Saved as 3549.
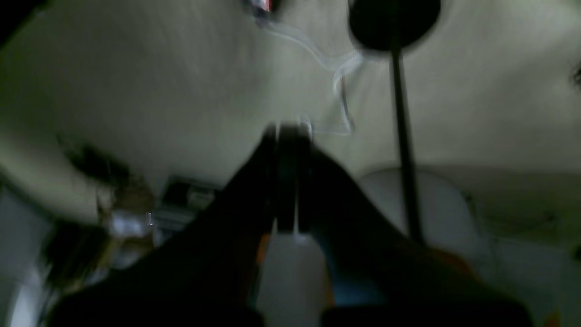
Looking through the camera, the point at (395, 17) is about 603 mm away.
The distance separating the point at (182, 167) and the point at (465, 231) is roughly 1560 mm.
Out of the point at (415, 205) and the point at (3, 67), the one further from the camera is the point at (3, 67).
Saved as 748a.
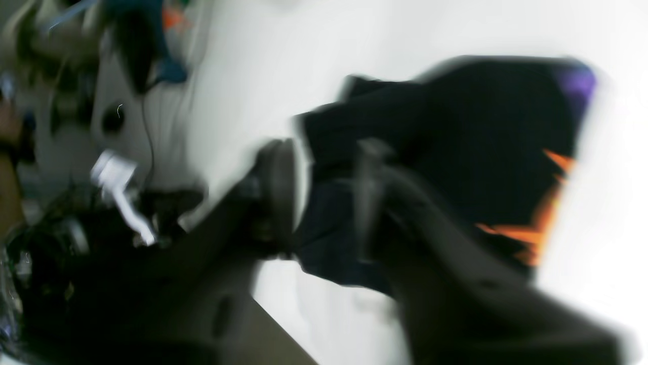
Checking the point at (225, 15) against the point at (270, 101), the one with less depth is the point at (270, 101).
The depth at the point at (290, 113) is 381 mm.
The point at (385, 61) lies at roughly 289 mm from the camera.
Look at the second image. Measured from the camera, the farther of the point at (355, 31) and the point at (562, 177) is the point at (355, 31).
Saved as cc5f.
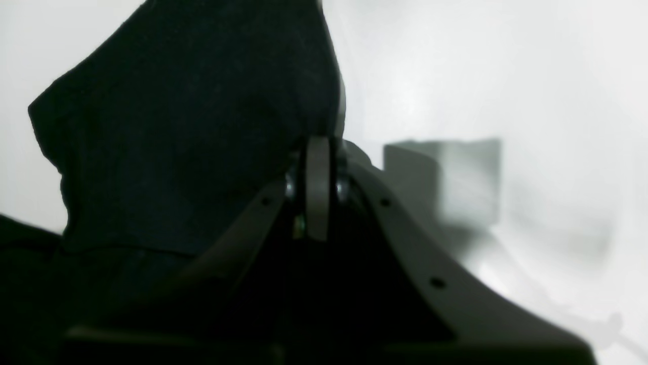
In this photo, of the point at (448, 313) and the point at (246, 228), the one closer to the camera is the point at (448, 313).
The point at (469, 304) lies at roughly 52 mm from the camera.
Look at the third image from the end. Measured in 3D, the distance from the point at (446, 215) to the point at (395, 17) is 833 mm.
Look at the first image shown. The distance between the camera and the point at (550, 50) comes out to 615 mm.
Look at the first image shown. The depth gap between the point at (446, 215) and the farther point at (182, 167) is 550 mm.
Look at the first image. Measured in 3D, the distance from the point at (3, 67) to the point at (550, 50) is 2002 mm.
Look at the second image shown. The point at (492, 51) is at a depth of 233 mm.
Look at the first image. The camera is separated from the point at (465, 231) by 1048 mm.
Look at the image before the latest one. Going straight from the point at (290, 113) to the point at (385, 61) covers 147 mm.
